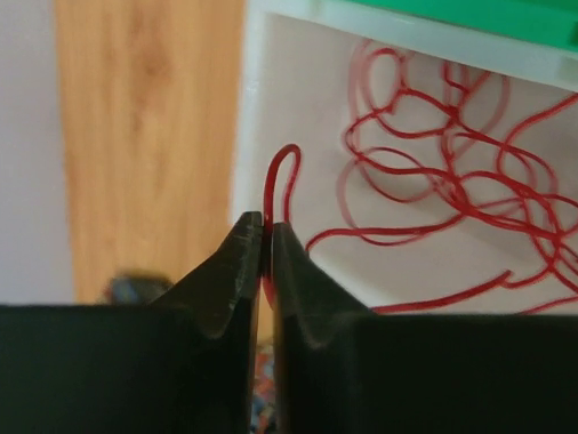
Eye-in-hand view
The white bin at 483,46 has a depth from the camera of 147 mm.
